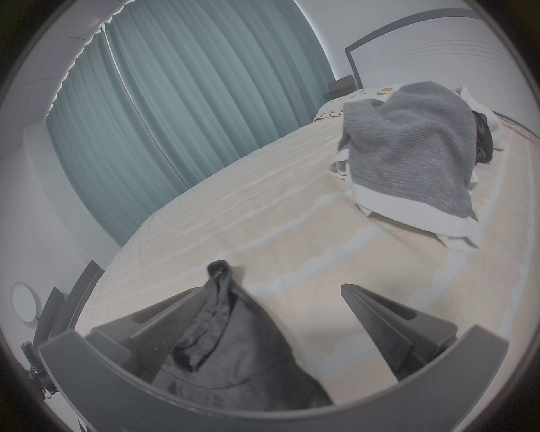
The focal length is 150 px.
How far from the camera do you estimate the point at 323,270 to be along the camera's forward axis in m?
0.120

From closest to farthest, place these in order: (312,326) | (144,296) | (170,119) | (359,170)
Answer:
1. (312,326)
2. (359,170)
3. (144,296)
4. (170,119)

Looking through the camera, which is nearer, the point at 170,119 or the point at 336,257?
the point at 336,257

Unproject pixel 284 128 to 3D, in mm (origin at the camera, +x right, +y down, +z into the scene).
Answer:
(135, -771, 1169)

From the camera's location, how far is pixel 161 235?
0.436m

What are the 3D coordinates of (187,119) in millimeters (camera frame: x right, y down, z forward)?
(-706, -821, 1009)

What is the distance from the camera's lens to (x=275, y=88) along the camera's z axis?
0.976 meters

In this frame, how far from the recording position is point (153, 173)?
1195mm

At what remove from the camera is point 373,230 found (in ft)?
0.407

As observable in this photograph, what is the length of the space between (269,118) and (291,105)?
0.777 feet

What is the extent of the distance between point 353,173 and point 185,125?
4.630ft

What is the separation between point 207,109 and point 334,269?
1404 mm

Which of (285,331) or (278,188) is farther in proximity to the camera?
(278,188)

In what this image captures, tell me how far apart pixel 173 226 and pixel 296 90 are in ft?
4.532

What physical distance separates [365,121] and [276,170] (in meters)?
0.273

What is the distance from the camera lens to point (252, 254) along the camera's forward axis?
0.177 metres

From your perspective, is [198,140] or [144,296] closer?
[144,296]

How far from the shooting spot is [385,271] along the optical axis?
92mm

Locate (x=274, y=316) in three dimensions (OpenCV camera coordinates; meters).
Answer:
(0.004, 0.083, 0.106)

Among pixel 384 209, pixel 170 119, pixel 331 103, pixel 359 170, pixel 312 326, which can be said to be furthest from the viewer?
pixel 170 119

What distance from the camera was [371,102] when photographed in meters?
0.139

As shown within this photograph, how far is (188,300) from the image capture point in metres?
0.067

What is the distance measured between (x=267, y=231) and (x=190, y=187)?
4.615ft
